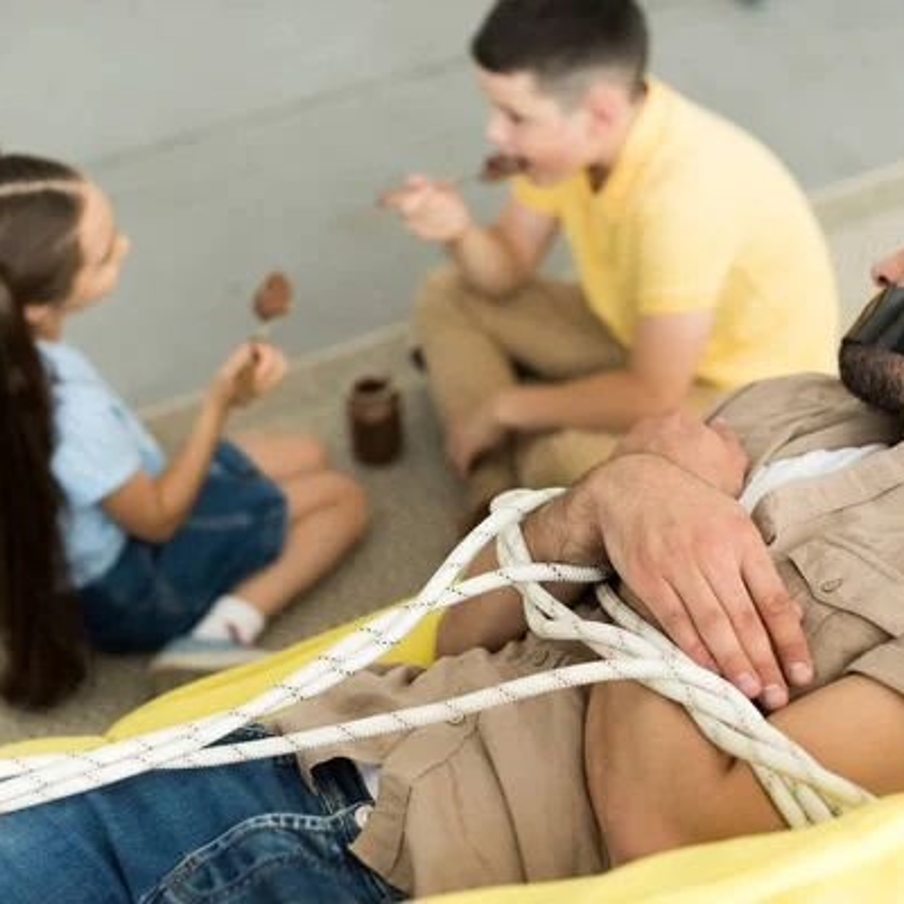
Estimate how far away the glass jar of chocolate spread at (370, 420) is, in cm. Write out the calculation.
Opposite edges: (371, 374), (379, 466)
True size ≈ 15.9 cm
Apparent size = √((379 - 371)² + (466 - 374)²) = 92 px
Focal length ≈ 1210 px
Depth = focal length · true size / apparent size = 1210 · 15.9 / 92 = 209.1 cm
